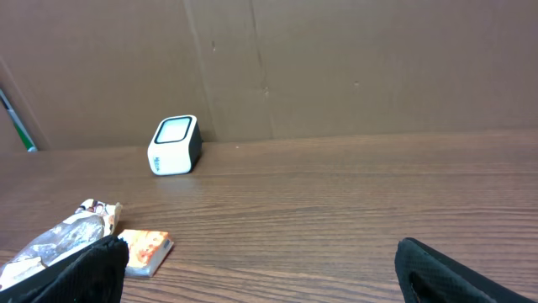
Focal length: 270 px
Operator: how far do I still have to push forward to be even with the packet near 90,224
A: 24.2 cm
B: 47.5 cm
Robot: A
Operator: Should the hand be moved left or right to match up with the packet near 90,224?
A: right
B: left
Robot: B
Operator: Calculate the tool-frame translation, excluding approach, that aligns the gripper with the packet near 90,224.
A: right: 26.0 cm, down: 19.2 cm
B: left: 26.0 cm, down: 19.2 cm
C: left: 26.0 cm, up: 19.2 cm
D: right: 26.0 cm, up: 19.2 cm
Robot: B
